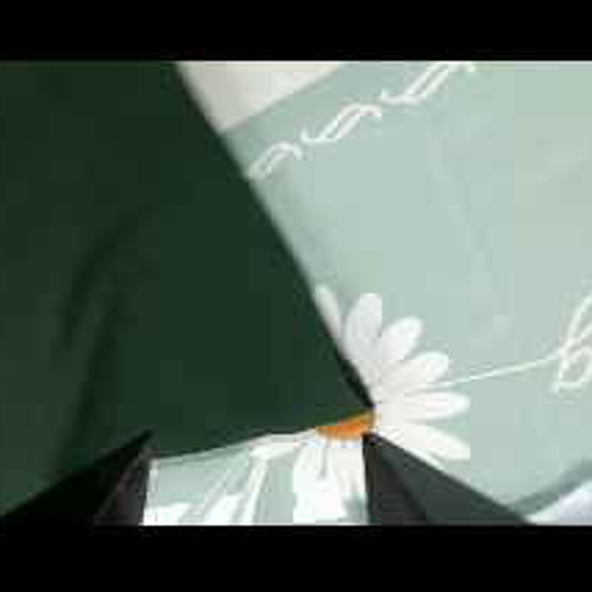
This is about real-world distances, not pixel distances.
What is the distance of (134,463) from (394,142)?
153 millimetres

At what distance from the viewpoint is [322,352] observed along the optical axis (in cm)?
29.0

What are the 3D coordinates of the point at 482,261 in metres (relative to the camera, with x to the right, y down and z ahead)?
(0.071, -0.013, 0.250)

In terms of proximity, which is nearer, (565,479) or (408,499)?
(408,499)

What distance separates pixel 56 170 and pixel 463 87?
0.188 m

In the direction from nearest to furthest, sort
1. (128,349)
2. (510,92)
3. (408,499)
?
(408,499) < (510,92) < (128,349)

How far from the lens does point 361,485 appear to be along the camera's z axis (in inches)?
12.34

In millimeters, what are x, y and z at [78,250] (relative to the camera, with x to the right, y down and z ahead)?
(-110, -23, 316)

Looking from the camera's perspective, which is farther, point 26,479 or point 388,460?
point 26,479

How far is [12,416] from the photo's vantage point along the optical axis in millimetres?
371

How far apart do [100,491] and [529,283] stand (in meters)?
0.176

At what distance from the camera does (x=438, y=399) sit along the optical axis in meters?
0.279

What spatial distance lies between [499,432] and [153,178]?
18.8cm

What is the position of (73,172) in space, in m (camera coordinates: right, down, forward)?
(-0.106, -0.059, 0.299)

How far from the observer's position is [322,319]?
0.284 meters

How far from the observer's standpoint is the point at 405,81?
0.236m

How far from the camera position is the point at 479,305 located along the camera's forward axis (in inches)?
10.12

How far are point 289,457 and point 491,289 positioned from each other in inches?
5.38

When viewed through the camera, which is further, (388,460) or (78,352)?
(78,352)

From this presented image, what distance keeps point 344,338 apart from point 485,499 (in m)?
0.143

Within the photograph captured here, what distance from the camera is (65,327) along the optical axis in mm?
342

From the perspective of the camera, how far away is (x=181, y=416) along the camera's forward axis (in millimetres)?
338

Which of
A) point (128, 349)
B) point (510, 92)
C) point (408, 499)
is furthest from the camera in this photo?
point (128, 349)
